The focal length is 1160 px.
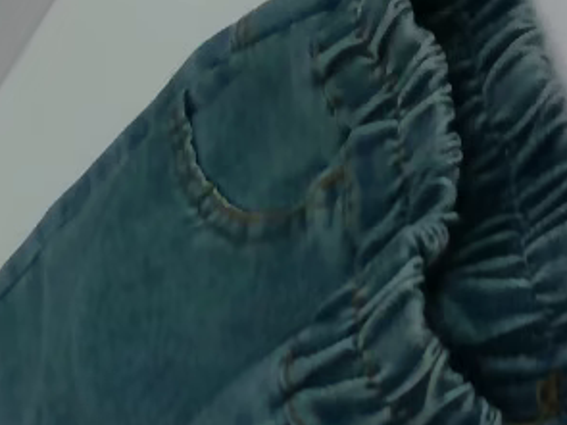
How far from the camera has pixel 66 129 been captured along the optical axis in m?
0.466

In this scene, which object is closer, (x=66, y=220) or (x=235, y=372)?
(x=235, y=372)

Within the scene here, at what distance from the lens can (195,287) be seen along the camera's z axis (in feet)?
1.107

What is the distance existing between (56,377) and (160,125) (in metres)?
0.100

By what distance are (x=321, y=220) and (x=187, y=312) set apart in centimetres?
7.0

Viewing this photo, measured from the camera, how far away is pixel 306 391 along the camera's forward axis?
242 millimetres

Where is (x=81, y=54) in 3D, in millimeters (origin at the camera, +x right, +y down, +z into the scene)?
(-82, -64, 470)

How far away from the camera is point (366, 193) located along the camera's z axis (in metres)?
0.270

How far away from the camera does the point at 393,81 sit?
266mm

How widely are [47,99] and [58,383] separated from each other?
0.144 metres

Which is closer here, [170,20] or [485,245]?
[485,245]

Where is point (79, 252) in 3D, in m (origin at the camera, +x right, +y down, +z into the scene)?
(-0.071, 0.014, 0.402)

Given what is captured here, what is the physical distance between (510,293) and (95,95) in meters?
0.254

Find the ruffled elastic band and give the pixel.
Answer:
(487, 314)

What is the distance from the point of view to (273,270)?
307 millimetres

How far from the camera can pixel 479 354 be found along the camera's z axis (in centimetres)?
23.5

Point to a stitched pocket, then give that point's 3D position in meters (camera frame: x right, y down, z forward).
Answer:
(246, 168), at (-0.010, -0.012, 0.325)

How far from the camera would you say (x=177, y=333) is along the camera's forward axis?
1.120ft
